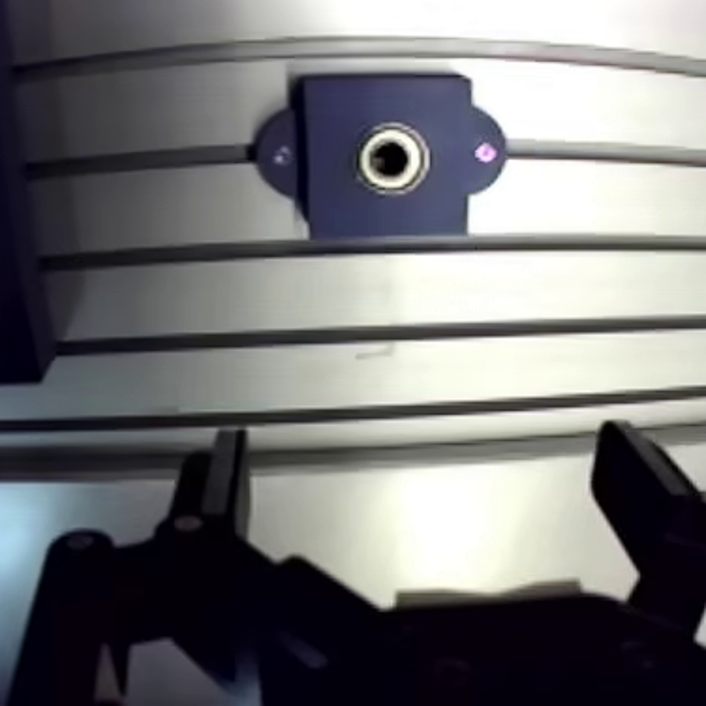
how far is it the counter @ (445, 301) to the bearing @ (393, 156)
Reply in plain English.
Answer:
Looks like 3.6 inches.
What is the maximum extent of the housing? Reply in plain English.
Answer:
Somewhere around 4.7 inches.
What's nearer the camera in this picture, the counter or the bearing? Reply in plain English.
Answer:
The nearer one is the bearing.
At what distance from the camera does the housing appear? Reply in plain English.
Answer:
About 12.3 inches from the camera.
